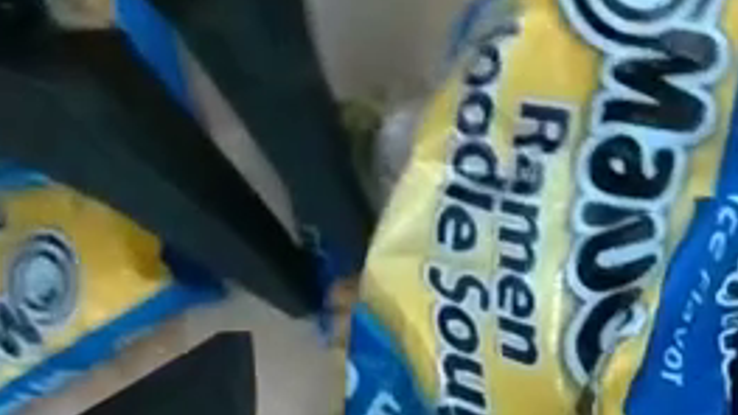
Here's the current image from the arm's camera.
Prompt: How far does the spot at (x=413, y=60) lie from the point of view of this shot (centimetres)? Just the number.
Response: 18.9

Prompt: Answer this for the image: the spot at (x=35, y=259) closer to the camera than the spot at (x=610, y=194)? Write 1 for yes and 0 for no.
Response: 0

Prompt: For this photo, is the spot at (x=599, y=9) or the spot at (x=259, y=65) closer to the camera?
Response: spot at (x=599, y=9)

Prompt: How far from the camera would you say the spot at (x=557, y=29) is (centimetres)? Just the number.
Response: 12.0

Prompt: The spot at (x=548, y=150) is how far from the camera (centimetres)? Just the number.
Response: 11.7

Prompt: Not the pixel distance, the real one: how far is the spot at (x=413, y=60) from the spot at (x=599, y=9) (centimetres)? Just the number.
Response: 7.3

